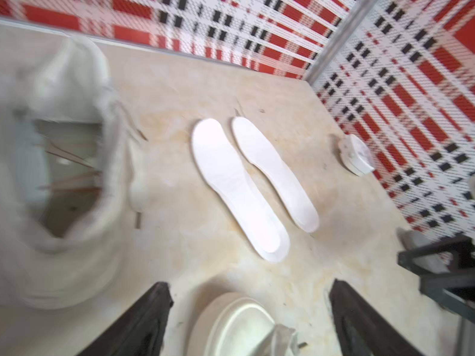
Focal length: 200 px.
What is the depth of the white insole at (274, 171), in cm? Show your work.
Actual span ≈ 24.3 cm
Endpoints: (234, 118), (317, 228)
Apparent span = √((317 − 234)² + (228 − 118)²) = 138 px
Distance from the camera = focal length × actual span ÷ apparent span = 200 × 24.3 ÷ 138 = 35.2 cm
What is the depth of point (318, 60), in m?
0.683
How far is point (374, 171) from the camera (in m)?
0.636
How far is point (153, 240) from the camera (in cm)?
22.8
